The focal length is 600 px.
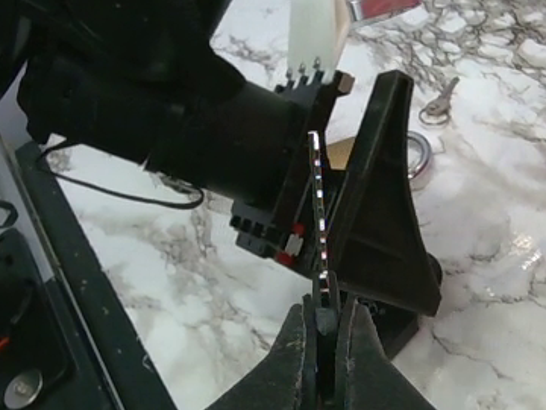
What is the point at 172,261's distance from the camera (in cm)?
46.7

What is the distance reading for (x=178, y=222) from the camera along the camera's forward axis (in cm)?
49.4

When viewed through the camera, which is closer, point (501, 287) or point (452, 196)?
point (501, 287)

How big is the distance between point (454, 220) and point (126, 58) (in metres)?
0.235

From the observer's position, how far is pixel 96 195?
56.9 cm

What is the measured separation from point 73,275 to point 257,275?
0.174 meters

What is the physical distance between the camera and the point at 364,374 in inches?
3.77

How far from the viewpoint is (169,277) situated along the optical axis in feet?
1.500

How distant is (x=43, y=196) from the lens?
60.6cm

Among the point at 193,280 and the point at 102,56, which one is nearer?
the point at 102,56

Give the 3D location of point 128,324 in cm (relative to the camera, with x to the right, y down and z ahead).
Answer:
(-10.4, 8.7, 44.6)

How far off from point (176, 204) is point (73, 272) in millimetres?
101

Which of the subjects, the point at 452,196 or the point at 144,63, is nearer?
the point at 144,63

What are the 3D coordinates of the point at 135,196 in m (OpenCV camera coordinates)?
(-0.117, -0.006, 0.541)

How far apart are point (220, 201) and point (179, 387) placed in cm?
15.9

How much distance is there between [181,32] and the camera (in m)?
0.219

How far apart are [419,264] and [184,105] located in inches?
5.28

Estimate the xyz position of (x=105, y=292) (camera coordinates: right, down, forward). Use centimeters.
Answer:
(-12.8, 6.8, 47.9)

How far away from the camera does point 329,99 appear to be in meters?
0.275

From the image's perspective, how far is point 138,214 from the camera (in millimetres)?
523

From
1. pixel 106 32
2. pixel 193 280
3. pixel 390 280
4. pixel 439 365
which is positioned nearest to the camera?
pixel 106 32

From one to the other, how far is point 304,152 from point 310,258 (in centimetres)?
4.9

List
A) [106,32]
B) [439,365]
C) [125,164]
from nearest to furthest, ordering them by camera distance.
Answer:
[106,32], [439,365], [125,164]
